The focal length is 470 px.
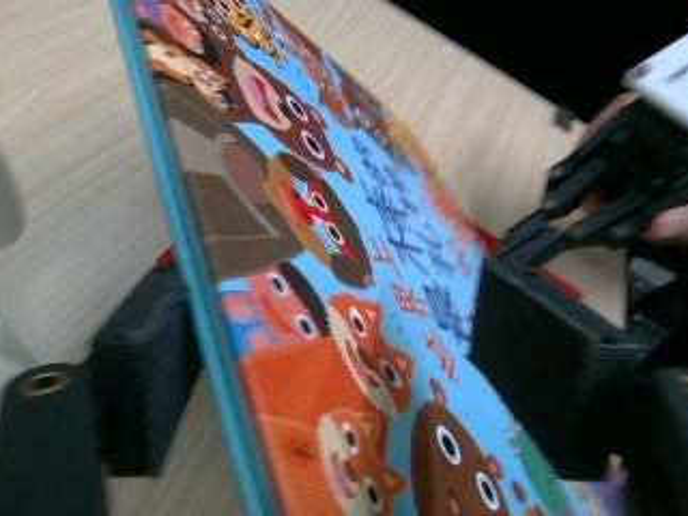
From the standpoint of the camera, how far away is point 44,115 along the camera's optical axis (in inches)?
10.64

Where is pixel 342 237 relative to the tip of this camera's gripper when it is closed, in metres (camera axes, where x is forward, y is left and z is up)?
(0.032, -0.001, 0.014)

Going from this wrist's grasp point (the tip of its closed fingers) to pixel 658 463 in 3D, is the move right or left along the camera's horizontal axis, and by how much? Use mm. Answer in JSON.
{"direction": "right", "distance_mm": 40}

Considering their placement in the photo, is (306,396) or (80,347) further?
(80,347)

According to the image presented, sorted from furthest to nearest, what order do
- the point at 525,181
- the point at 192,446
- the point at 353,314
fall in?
the point at 525,181 > the point at 192,446 > the point at 353,314

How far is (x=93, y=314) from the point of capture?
0.217 m

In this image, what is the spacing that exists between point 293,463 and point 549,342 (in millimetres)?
47

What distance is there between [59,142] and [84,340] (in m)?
0.131

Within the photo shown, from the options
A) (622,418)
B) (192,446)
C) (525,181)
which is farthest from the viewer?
(525,181)

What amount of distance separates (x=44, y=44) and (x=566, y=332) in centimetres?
36.8

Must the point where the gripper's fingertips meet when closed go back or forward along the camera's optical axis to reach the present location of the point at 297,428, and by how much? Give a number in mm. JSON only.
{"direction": "back", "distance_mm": 28}

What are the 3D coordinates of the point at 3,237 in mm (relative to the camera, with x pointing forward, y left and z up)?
(112, 88, 5)

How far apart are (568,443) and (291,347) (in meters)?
0.052

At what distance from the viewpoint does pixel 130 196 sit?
0.860ft

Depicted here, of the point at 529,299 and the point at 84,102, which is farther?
the point at 84,102

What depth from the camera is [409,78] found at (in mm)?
456

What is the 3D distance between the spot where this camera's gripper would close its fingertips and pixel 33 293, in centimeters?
17.8

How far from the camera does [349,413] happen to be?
0.102m

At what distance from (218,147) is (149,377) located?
63mm

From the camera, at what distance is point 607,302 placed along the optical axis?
0.377 meters

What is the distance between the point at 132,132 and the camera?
11.39 inches

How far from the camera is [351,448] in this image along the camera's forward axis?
97 millimetres

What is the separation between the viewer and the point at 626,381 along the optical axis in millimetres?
73

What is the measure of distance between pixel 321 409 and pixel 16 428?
0.185ft

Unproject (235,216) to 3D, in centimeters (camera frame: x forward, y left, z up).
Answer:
(10.4, 2.5, 0.9)

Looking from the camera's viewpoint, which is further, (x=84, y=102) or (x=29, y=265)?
(x=84, y=102)

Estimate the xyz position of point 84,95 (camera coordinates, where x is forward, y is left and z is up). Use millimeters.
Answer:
(291, 171, 107)
